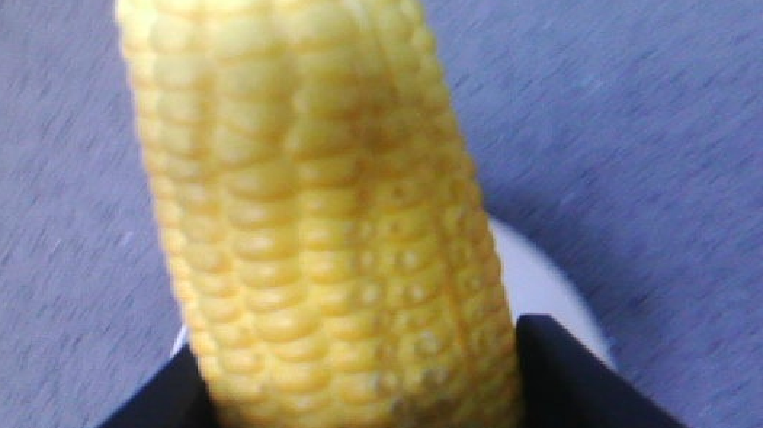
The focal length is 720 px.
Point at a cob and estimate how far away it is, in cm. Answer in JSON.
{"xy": [334, 267], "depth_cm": 8.6}
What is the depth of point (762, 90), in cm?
33.8
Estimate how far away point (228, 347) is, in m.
0.093
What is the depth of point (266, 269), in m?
0.087
